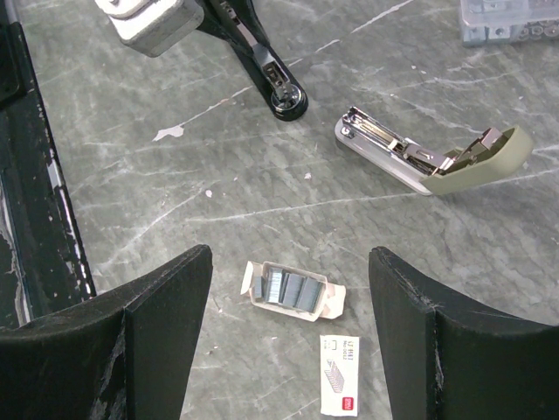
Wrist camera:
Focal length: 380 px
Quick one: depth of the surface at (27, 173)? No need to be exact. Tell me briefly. It's roughly 42 centimeters from the lens.
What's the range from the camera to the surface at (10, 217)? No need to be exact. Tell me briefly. The surface at (10, 217) sits about 40 centimeters away.
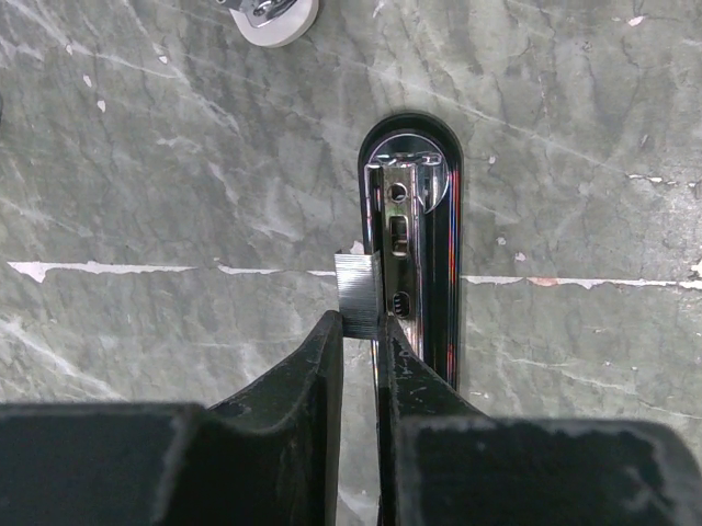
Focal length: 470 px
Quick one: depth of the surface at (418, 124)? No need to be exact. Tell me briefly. It's roughly 16 centimeters from the lens.
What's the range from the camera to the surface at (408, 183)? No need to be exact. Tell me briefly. The surface at (408, 183) sits about 16 centimeters away.
